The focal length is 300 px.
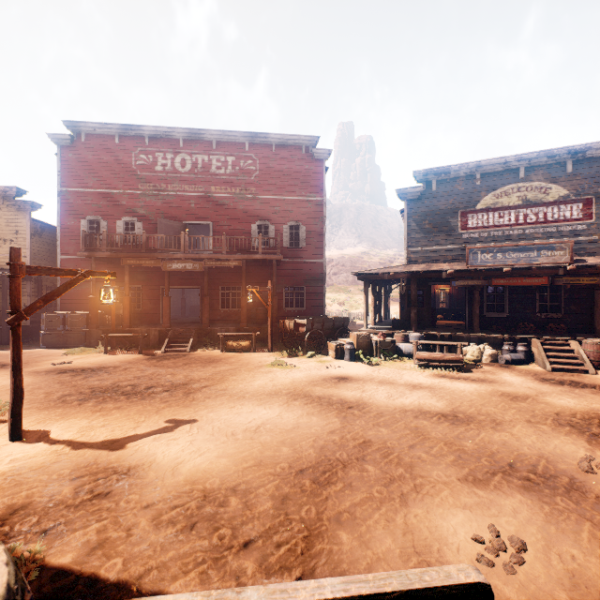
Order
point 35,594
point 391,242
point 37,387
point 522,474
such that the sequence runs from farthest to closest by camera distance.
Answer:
point 391,242 > point 37,387 > point 522,474 > point 35,594

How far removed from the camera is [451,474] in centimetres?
423

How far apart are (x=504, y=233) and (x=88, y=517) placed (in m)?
16.7

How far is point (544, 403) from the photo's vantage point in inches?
282

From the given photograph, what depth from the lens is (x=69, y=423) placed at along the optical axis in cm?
600

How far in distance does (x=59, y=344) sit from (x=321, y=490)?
16.9m

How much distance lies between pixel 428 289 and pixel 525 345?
4.69m

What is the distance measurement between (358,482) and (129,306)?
1522 centimetres

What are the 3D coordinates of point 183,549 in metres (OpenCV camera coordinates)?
(-1.15, 2.47, 2.96)

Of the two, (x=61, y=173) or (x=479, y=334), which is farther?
(x=61, y=173)

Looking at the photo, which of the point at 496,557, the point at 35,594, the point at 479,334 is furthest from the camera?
the point at 479,334

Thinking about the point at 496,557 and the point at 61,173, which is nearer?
the point at 496,557

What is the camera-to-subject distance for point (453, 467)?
4.43 m

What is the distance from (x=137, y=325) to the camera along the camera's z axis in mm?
17109

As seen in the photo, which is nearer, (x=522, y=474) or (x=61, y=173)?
(x=522, y=474)

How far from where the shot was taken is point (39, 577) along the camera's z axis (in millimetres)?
2680

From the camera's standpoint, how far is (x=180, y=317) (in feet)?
83.3

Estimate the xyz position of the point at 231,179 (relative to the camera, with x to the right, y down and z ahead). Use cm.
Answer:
(-434, -758, 1888)

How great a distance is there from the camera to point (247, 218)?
19.0m

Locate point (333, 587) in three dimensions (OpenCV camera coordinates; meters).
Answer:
(0.10, 0.82, 0.86)

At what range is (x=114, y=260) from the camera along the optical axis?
16828 mm

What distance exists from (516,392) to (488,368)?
114 inches

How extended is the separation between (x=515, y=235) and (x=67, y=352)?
68.7 feet
